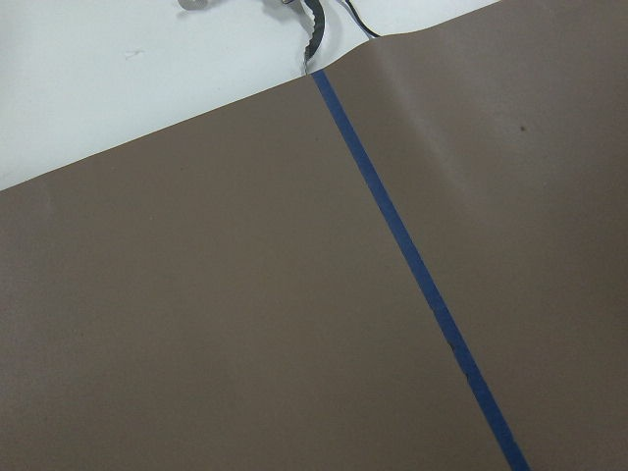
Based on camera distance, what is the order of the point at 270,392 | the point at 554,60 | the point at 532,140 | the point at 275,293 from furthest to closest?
the point at 554,60 → the point at 532,140 → the point at 275,293 → the point at 270,392

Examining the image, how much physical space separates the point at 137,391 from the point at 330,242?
0.165 m

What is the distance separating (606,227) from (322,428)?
23.6cm

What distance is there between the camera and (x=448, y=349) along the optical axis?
0.972ft

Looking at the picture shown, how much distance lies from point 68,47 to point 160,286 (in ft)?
1.255

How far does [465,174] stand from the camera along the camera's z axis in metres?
0.337

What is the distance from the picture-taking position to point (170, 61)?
0.523m

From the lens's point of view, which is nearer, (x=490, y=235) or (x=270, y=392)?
(x=270, y=392)

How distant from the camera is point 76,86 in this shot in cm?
52.0

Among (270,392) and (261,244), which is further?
(261,244)

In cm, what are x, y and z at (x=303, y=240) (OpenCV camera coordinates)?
(-0.8, 0.2, 33.1)

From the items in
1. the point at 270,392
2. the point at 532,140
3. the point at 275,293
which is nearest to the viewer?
the point at 270,392

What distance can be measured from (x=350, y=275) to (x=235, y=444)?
132 millimetres

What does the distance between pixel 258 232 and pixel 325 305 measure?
7.4 centimetres

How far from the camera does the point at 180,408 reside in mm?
300

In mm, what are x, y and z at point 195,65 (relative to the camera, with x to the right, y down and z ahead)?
(-135, -196, 518)

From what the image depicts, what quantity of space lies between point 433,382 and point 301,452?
0.308 ft

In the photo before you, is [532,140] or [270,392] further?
[532,140]

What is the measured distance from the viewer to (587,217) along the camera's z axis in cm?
31.8

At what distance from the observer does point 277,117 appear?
0.367 meters

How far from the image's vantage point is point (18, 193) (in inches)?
14.30

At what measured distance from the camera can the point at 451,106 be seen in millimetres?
358

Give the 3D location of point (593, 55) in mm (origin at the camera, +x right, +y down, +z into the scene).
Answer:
(223, -147, 364)
